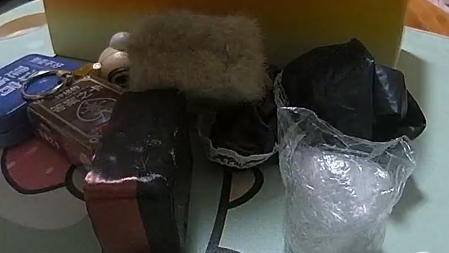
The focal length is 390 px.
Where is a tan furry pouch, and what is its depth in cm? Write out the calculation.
Pixel: (200, 54)
Edges: (128, 52), (265, 62)
Size in the image = √((265 − 128)² + (62 − 52)²) = 137 px
Real size ≈ 5.2 cm
Depth = focal length × real size ÷ size in the image = 390 × 5.2 ÷ 137 = 14.8 cm
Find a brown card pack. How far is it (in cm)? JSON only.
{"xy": [78, 113], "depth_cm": 16.4}
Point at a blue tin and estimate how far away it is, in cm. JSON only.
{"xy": [12, 94], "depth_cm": 18.1}
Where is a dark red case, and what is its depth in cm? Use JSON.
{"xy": [141, 185], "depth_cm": 9.8}
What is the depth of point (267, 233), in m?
0.136
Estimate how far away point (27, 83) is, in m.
0.187
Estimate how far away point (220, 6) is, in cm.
18.3
